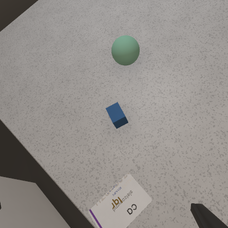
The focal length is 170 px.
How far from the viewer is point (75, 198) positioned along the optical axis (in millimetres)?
278

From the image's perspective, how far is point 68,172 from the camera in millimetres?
304

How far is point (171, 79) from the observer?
1.102ft

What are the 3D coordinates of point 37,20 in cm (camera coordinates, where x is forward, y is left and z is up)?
(60.3, 26.3, 32.3)

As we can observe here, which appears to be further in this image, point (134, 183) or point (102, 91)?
point (102, 91)

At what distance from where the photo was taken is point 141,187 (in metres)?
0.26

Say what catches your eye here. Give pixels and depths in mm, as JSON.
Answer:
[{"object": "block", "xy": [117, 115], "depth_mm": 301}, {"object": "ball", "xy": [125, 50], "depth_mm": 337}, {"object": "card", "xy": [119, 207], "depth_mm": 253}]

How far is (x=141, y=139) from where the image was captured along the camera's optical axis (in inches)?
11.57

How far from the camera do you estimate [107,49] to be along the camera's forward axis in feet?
1.41

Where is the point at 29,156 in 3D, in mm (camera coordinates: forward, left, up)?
(1319, 641, -321)

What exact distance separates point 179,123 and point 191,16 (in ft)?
0.93

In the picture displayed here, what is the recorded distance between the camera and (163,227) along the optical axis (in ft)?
0.74

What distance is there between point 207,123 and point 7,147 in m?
1.55

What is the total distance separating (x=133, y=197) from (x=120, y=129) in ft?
0.37

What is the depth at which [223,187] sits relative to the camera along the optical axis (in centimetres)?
22.9

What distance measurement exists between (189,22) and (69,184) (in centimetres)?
43.2
